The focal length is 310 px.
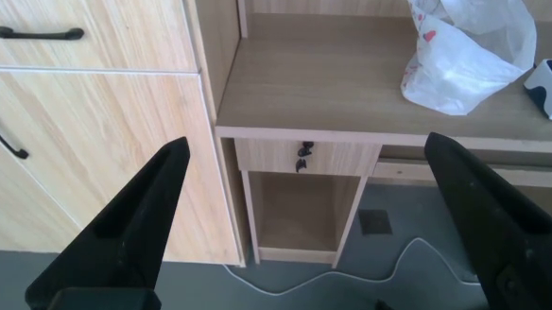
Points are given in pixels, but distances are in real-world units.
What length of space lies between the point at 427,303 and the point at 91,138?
3.557 feet

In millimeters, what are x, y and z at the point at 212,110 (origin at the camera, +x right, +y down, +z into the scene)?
(-116, -81, 566)

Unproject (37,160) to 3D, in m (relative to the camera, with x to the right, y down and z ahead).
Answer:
(-0.512, 0.011, 0.662)

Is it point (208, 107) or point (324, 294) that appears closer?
point (208, 107)

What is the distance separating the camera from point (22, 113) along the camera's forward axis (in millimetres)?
566

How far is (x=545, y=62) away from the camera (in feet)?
1.965

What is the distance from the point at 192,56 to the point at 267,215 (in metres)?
0.715

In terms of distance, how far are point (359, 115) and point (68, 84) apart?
1.688 ft

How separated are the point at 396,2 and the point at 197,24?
601 mm

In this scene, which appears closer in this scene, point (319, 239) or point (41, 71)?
point (41, 71)

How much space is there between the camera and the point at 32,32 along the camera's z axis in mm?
453

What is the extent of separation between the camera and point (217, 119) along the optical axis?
587 mm

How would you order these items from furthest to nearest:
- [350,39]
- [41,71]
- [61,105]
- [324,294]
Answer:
[324,294] > [350,39] > [61,105] > [41,71]

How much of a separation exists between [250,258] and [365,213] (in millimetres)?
470

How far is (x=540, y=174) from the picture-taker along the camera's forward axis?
64.1cm

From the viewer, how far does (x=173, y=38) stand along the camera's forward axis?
1.483ft

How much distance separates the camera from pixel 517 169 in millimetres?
640

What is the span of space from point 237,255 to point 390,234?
0.579 metres

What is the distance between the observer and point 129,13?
1.404 feet

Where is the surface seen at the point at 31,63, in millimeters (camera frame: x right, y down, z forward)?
(-387, -145, 490)

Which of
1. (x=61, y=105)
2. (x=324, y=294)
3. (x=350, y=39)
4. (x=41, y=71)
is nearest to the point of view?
(x=41, y=71)

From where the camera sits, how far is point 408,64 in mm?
644

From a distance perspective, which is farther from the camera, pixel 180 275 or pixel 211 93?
pixel 180 275
